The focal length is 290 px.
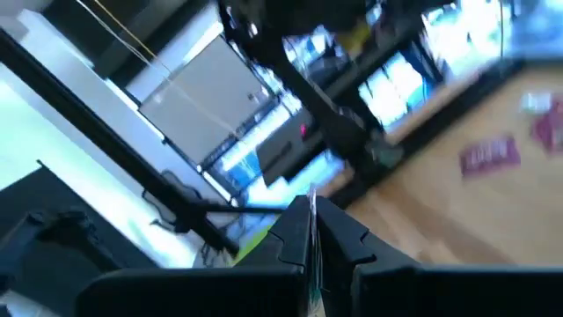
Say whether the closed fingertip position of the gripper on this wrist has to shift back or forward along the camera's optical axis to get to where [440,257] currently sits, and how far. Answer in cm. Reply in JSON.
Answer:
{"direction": "forward", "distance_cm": 27.6}

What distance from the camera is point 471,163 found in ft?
1.56

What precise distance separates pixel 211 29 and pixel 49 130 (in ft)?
6.48

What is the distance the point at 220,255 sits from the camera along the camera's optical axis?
2.113 ft

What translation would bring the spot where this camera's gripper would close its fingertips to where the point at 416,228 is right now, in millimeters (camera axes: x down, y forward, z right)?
(93, 344, 196)

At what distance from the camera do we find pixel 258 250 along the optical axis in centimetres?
6.6

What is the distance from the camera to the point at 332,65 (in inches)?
40.90

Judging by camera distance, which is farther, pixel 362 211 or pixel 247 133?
pixel 247 133

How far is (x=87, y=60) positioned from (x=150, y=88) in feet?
2.32

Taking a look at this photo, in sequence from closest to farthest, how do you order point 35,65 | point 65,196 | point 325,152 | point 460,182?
point 460,182
point 35,65
point 325,152
point 65,196

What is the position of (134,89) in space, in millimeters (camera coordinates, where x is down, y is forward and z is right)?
(-801, 3275, -1769)

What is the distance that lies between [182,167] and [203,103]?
30.86 inches

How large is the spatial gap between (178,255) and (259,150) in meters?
2.27

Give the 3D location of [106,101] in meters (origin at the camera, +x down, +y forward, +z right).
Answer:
(-0.622, 3.088, -1.969)

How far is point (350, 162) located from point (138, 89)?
334.2 cm

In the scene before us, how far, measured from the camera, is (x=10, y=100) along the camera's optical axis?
270.3cm

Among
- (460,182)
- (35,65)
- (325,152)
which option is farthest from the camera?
(325,152)

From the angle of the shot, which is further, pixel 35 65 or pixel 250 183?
pixel 250 183

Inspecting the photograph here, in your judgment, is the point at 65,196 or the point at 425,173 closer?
the point at 425,173

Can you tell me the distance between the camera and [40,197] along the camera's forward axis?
1.98m

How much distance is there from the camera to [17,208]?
5.907 ft

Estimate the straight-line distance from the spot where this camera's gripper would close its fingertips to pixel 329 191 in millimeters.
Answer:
648

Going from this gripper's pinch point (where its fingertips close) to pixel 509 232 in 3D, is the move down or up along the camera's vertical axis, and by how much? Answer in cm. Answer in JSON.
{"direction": "down", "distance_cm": 7.2}

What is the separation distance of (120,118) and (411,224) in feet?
11.14

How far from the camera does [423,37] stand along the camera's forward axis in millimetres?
918

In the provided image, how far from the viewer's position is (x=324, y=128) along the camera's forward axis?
0.58m

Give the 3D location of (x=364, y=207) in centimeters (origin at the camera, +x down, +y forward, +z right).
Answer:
(10.1, 59.2, 16.1)
